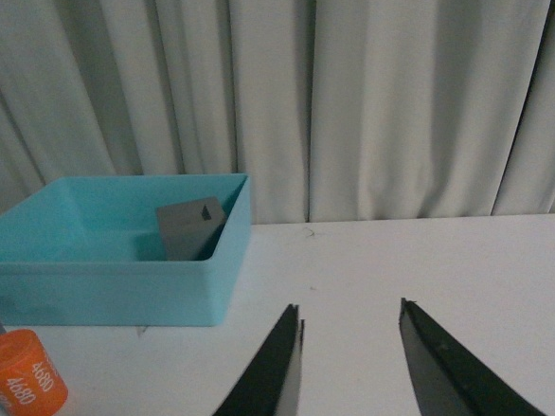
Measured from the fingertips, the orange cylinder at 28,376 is three hundred fifty-four millimetres away.
